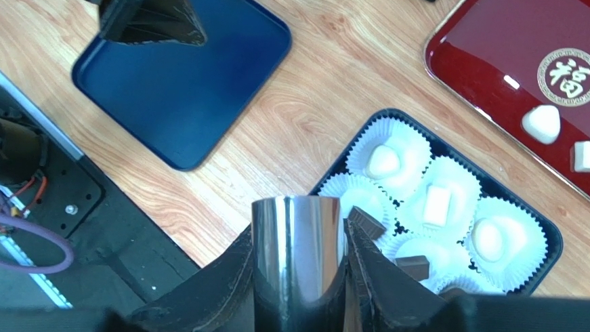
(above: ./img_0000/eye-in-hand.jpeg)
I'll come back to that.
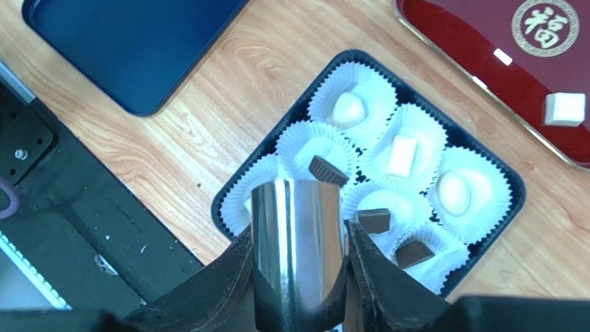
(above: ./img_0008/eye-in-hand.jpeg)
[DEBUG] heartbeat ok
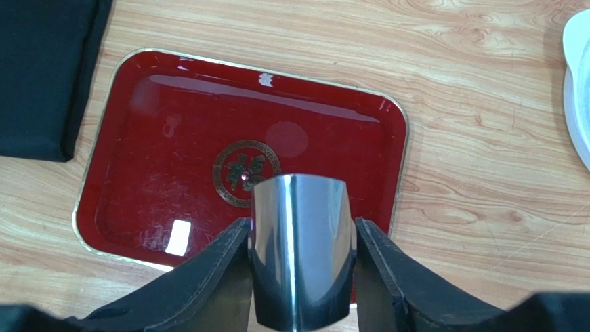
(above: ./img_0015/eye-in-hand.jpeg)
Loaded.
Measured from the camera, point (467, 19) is thirty-eight centimetres away.
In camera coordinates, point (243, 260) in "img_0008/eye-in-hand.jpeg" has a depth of ten centimetres.
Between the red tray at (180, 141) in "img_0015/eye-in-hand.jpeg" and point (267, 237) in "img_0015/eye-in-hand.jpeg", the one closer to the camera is point (267, 237) in "img_0015/eye-in-hand.jpeg".
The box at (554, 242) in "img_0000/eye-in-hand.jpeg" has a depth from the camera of thirty-four centimetres.
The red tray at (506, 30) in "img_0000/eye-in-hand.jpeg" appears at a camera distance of forty-one centimetres.
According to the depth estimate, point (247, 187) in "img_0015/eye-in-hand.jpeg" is thirty-five centimetres from the camera.
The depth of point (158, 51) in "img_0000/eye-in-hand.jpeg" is forty-eight centimetres.
